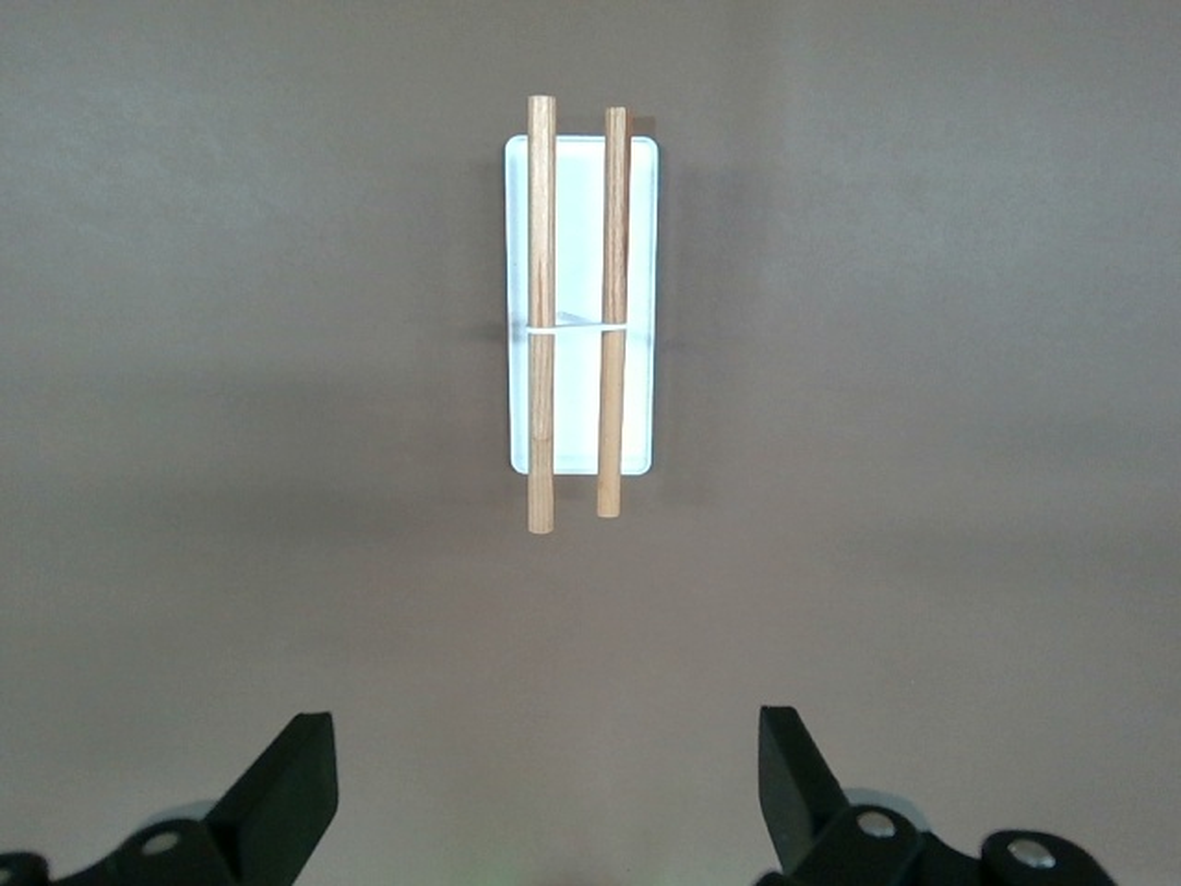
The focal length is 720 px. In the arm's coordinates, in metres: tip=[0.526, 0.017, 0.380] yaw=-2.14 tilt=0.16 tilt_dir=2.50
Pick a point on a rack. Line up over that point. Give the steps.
Rack: pixel (574, 303)
Where the gripper would land: (587, 413)
Gap right in the picture ≈ -0.007 m
Gap up in the picture ≈ 0.078 m
Picture right, in the arm's axes = (cos(yaw), sin(yaw)) = (cos(-2.14), sin(-2.14)) = (-0.539, -0.842)
Picture up, in the arm's axes = (-sin(yaw), cos(yaw)) = (0.842, -0.539)
Move = gap right * picture right + gap up * picture up = -0.007 * (-0.539, -0.842) + 0.078 * (0.842, -0.539) = (0.069, -0.036) m
Goal = tip + move = (0.526, 0.017) + (0.069, -0.036) = (0.595, -0.019) m
Distance to move = sqrt(0.069^2 + (-0.036)^2) = 0.078 m
Lined up already (within 0.02 m)? 0.078 >= 0.02, so no
